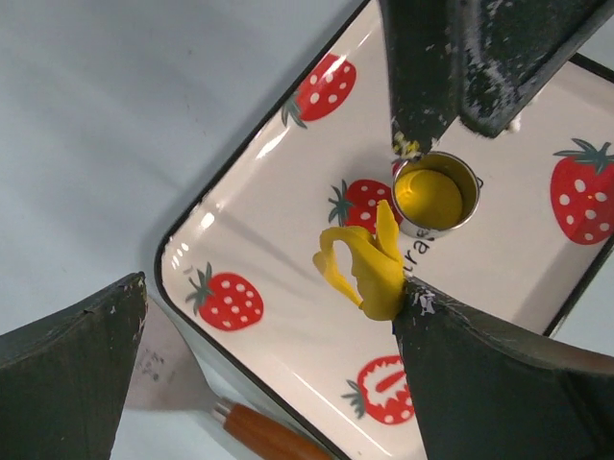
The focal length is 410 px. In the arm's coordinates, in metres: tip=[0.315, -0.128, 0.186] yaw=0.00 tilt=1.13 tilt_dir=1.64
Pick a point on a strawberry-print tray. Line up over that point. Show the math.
Strawberry-print tray: pixel (572, 171)
Where the gripper would land: (304, 312)
Error right in the image ≈ 0.209 m
Error up in the image ≈ 0.103 m
Image right, in the arm's axes = (cos(yaw), sin(yaw)) = (cos(0.00), sin(0.00)) = (1.000, 0.000)
Image up, in the arm's axes = (-sin(yaw), cos(yaw)) = (0.000, 1.000)
Move = error right * image right + error up * image up = 0.209 * (1.000, 0.000) + 0.103 * (0.000, 1.000) = (0.209, 0.103) m
New position = tip + move = (0.315, -0.128) + (0.209, 0.103) = (0.524, -0.025) m
Length of the move = sqrt(0.209^2 + 0.103^2) = 0.233 m
Lined up before moving (within 0.02 m)? 0.233 >= 0.02, so no
